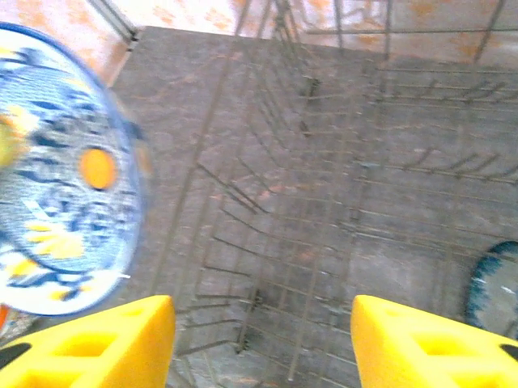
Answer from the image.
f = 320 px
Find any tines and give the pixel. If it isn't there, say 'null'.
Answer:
[248, 200]
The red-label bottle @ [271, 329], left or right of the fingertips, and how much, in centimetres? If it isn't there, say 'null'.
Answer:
null
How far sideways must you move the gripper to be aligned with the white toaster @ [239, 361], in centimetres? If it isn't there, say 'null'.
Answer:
null
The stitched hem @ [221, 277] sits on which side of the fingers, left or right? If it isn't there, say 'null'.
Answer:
null
